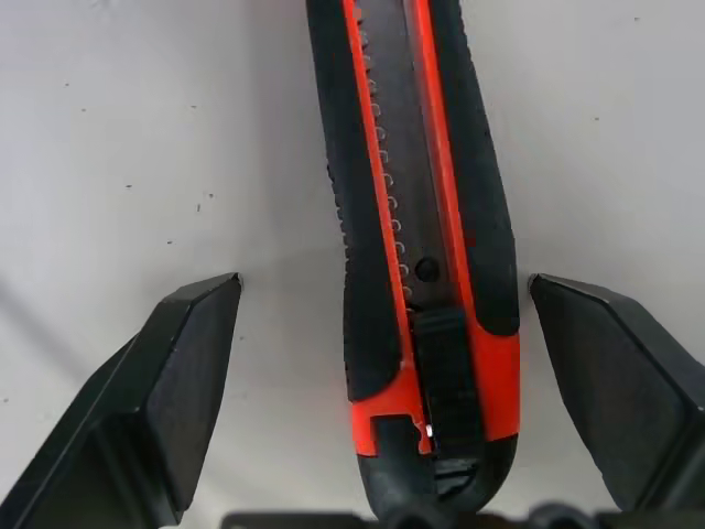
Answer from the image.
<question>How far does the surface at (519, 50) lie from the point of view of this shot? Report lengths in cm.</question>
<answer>9.4 cm.</answer>
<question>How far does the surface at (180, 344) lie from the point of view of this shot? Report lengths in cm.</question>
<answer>6.9 cm.</answer>
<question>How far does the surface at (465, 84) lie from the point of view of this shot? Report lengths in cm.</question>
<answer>8.0 cm.</answer>
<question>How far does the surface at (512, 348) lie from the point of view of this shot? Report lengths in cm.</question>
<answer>8.2 cm.</answer>
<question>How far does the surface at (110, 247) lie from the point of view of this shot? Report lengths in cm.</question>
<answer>9.9 cm.</answer>
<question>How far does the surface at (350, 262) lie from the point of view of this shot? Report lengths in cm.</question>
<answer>8.3 cm.</answer>
